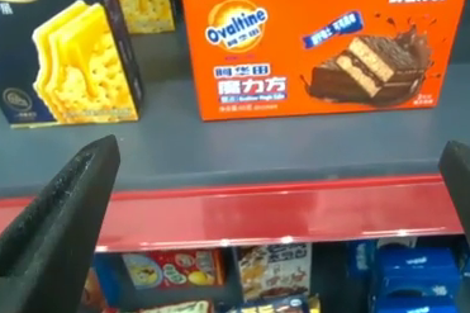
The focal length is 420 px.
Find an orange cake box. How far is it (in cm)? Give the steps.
Position in the image: (321, 32)
Edge pixels: (189, 43), (457, 26)
Apparent size = sqrt((457 - 189)^2 + (43 - 26)^2) = 269 px
Real size ≈ 16.8 cm
Depth = focal length * real size / apparent size = 420 * 16.8 / 269 = 26.2 cm
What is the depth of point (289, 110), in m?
0.300
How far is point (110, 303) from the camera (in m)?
0.587
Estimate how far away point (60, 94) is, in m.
0.297
